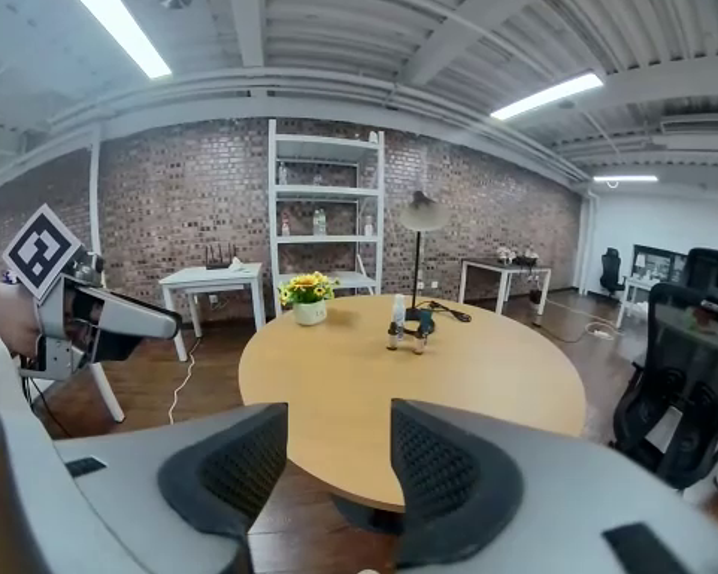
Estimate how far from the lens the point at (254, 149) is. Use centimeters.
211.8
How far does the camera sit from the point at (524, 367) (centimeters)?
51.8
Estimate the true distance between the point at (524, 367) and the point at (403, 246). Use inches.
97.9
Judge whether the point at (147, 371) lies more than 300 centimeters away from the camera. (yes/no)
No.
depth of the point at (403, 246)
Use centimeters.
288.7
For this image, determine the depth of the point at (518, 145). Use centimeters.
273.4
